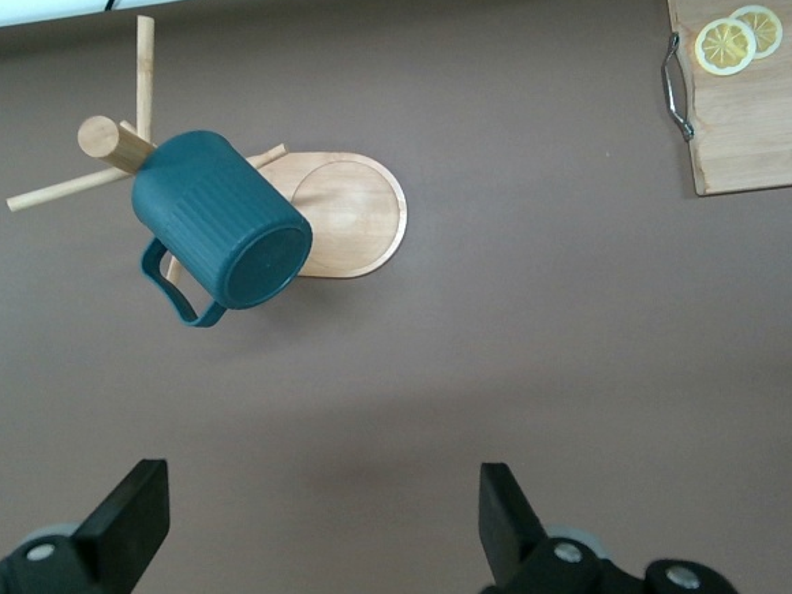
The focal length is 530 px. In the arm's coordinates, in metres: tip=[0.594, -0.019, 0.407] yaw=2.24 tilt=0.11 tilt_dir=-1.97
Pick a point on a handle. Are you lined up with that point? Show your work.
Handle: at (210, 320)
Spot straight below the gripper: (371, 332)
Gap right in the picture ≈ -0.100 m
Gap up in the picture ≈ 0.033 m
Picture right, in the arm's axes = (cos(yaw), sin(yaw)) = (cos(2.24), sin(2.24)) = (-0.620, 0.784)
Picture up, in the arm's axes = (-sin(yaw), cos(yaw)) = (-0.784, -0.620)
Move = gap right × picture right + gap up × picture up = -0.100 × (-0.620, 0.784) + 0.033 × (-0.784, -0.620) = (0.036, -0.099) m
Goal = tip + move = (0.594, -0.019) + (0.036, -0.099) = (0.630, -0.118) m
Length of the move = √(0.036² + (-0.099)²) = 0.105 m
Lined up (within 0.02 m)? 0.105 ≥ 0.02, so no
